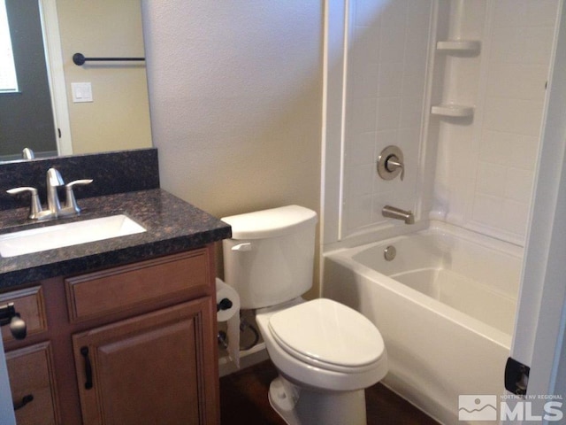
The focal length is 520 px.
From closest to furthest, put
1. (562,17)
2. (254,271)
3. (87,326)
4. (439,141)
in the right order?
(562,17)
(87,326)
(254,271)
(439,141)

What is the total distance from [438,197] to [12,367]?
220cm

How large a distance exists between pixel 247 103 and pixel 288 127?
0.74ft

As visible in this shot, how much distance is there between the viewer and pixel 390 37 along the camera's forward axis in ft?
7.79

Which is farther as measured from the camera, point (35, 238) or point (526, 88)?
point (526, 88)

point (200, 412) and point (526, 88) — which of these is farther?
point (526, 88)

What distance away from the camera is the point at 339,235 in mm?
2465

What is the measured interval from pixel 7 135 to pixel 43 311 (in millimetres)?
680

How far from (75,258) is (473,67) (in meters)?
2.07

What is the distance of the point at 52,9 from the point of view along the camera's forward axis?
1.68 m

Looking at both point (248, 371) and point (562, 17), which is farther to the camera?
point (248, 371)

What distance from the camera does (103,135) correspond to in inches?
71.9

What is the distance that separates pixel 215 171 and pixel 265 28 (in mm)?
586

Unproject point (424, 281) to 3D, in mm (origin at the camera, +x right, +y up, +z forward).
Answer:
(743, -359, 2732)

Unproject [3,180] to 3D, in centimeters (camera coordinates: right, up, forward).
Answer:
(-89, 10, 167)

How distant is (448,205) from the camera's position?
2777 mm

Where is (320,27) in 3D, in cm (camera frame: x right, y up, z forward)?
(16, 76, 216)

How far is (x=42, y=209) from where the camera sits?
1.67 meters

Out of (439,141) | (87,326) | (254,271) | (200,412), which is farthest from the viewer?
(439,141)

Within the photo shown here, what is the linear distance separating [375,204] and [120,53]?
4.52ft

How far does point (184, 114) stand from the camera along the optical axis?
6.34 ft

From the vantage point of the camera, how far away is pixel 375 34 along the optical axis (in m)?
2.32

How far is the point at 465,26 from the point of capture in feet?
8.25
